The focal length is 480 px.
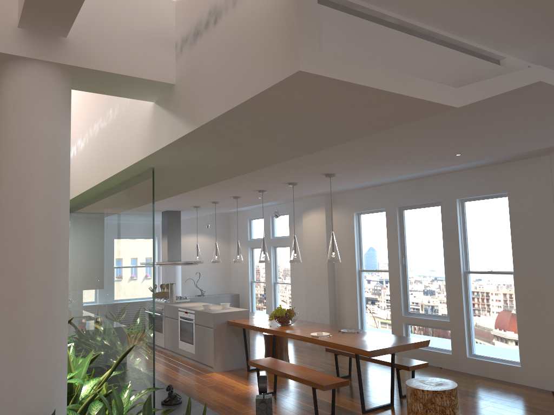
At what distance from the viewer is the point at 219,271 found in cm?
1177

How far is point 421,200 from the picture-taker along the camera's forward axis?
7.11 metres

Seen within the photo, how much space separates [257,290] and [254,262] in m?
0.65

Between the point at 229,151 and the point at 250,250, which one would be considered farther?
the point at 250,250

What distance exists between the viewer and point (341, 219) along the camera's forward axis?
28.1 ft

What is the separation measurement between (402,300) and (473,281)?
4.11 ft

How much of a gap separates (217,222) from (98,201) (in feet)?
24.1

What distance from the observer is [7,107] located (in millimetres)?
2214

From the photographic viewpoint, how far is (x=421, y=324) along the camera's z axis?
7028mm

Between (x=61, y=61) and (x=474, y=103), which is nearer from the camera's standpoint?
(x=61, y=61)

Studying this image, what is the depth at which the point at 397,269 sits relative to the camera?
7.45 metres

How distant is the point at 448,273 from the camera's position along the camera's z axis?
6.67 metres

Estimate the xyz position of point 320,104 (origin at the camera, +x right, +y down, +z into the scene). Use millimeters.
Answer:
(183, -438, 2038)

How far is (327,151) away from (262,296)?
714cm

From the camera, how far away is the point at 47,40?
7.44 ft

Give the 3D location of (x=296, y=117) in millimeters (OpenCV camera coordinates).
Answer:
(91, -417, 2221)

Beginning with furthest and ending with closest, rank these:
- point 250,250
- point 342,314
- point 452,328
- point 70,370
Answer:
point 250,250 → point 342,314 → point 452,328 → point 70,370

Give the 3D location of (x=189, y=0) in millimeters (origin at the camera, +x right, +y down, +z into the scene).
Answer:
(-456, -1076, 2489)

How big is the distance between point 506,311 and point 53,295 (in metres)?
5.56

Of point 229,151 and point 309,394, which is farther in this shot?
point 309,394

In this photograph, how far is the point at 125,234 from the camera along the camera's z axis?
3.80 meters

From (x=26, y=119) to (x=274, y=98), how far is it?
46.2 inches

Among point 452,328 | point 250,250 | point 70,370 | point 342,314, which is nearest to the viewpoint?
point 70,370
